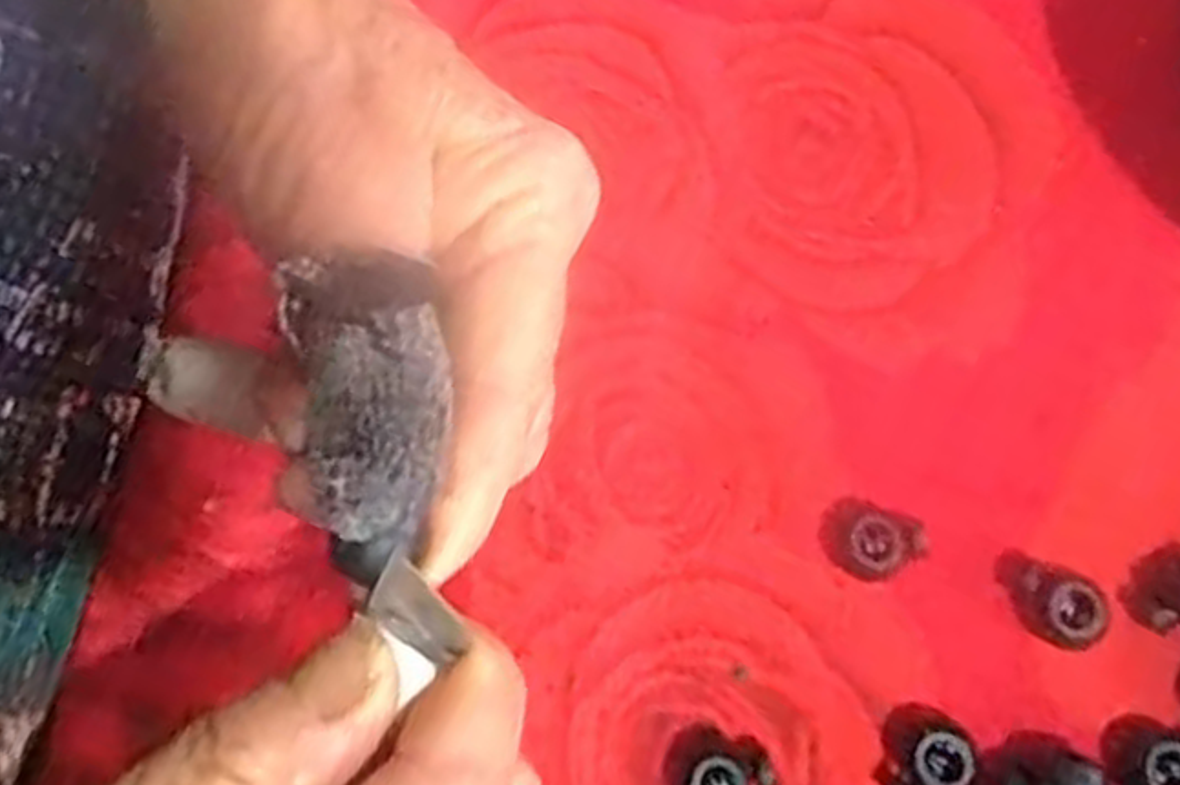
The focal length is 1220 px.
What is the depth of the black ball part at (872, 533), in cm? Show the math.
Edges: (819, 537), (925, 537)
Physical size ≈ 2.3 cm
Apparent size = 925 - 819 = 106 px
Depth = focal length · physical size / apparent size = 1220 · 2.3 / 106 = 26.5 cm
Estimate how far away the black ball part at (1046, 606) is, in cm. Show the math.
Edges: (995, 569), (1110, 624)
Physical size ≈ 2.7 cm
Apparent size = √((1110 - 995)² + (624 - 569)²) = 127 px
Depth = focal length · physical size / apparent size = 1220 · 2.7 / 127 = 25.9 cm
